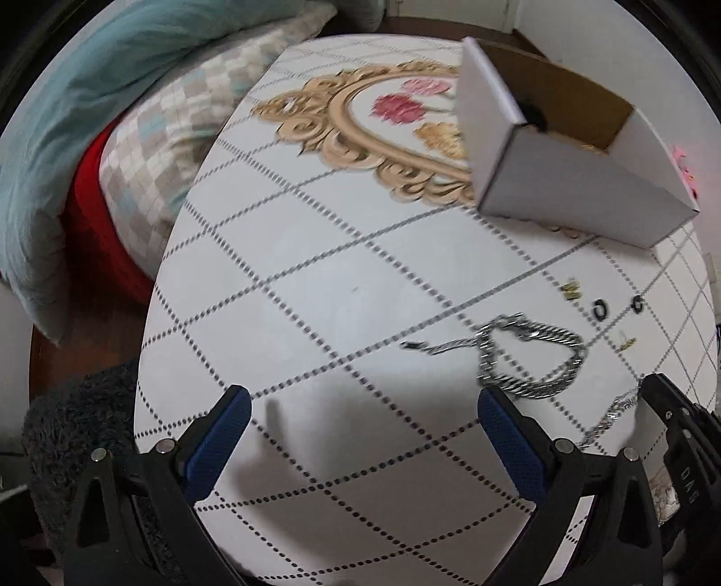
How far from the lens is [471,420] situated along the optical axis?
12.3 centimetres

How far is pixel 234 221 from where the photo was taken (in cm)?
16.3

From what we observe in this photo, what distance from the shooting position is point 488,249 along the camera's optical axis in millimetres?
145

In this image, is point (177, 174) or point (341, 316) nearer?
point (341, 316)

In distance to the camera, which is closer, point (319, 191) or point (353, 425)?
point (353, 425)

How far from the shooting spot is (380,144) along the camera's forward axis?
17.2 centimetres

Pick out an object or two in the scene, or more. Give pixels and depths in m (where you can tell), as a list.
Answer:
- bracelet (532, 360)
- teal blanket (90, 112)
- round table (316, 270): 0.149 m

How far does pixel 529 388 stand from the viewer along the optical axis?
12.4 cm

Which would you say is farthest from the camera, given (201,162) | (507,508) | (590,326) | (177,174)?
(201,162)

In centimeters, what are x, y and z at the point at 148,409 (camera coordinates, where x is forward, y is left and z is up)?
(13.3, 14.3, -6.9)

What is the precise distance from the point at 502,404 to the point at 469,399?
0.04 metres

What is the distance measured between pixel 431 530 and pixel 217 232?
0.728ft

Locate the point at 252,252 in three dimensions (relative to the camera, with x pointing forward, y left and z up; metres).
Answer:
(0.155, 0.067, 0.033)

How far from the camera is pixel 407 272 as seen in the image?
0.14 meters

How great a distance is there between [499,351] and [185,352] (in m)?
0.18

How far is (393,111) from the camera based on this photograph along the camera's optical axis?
0.18 meters

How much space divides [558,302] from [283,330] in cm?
15.9

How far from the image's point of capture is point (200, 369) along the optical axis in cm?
13.9
